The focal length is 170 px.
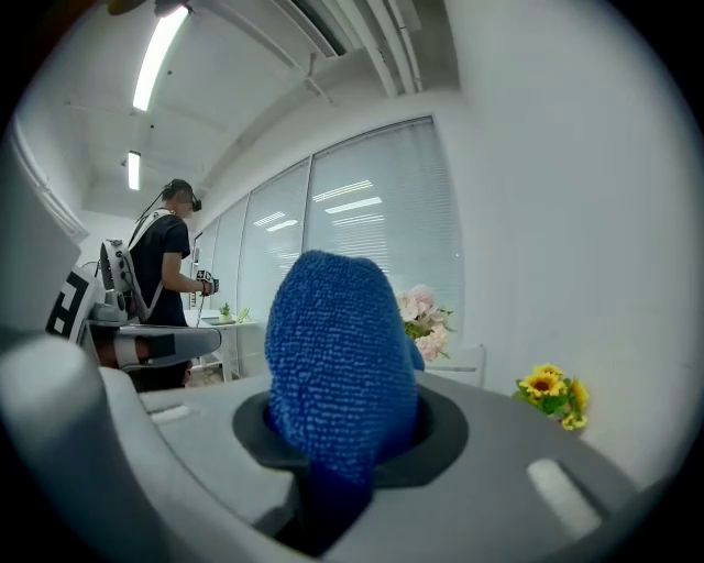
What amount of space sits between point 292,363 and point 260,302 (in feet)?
5.418

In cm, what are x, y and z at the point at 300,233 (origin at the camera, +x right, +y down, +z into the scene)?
(-42.5, -37.4, 126.6)

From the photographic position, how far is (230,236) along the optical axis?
1.870 metres

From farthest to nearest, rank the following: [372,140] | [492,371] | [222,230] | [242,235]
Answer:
1. [222,230]
2. [242,235]
3. [372,140]
4. [492,371]

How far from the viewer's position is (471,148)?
2.335 feet

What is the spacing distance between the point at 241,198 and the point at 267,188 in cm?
57.6

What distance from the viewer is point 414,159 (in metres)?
0.907

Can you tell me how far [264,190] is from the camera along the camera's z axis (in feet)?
5.272

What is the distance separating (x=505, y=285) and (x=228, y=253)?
8.823 ft

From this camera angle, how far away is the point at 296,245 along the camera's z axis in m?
1.274

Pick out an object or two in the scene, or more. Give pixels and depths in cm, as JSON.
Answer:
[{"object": "blue cloth", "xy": [336, 341], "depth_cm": 5.8}]

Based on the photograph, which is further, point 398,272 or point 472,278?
point 398,272

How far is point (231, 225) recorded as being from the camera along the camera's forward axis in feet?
6.203

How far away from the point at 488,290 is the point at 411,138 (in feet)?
3.634

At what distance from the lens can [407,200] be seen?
91.6 cm

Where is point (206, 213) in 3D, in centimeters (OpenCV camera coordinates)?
(-283.7, -128.0, 243.2)

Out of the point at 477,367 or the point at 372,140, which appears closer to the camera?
the point at 477,367

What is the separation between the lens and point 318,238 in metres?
1.188
